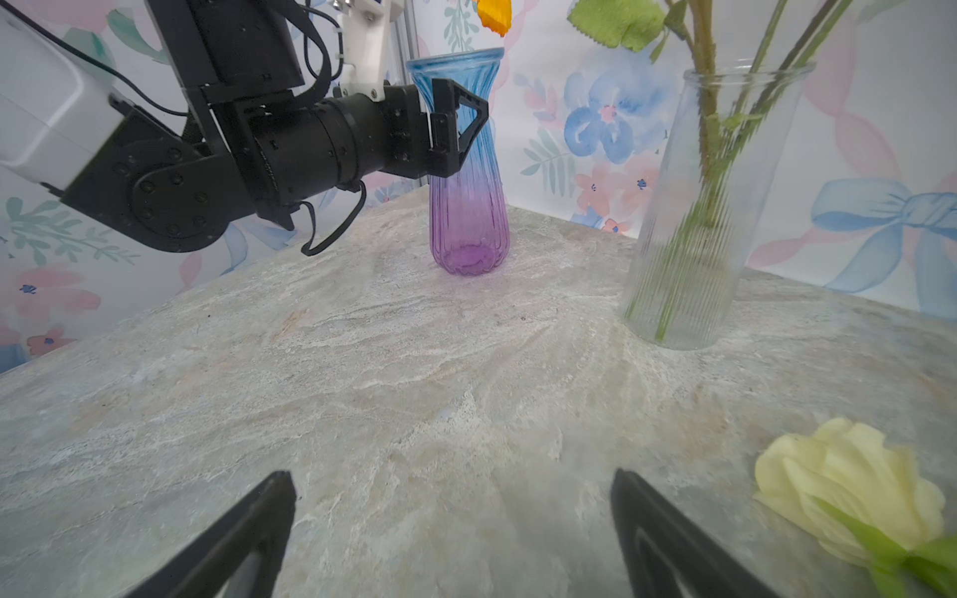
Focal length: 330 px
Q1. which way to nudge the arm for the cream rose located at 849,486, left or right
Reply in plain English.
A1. To grasp the cream rose located at 849,486, the jaws have to slide right.

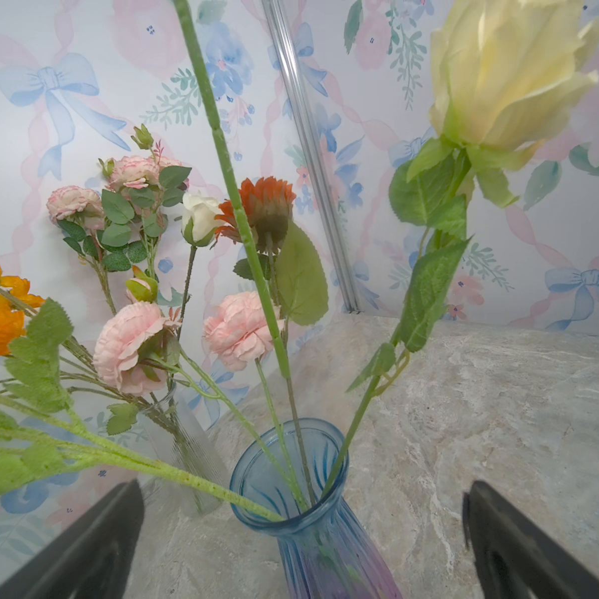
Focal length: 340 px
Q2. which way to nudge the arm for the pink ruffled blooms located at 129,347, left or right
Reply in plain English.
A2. To grasp the pink ruffled blooms located at 129,347, the jaws have to slide left.

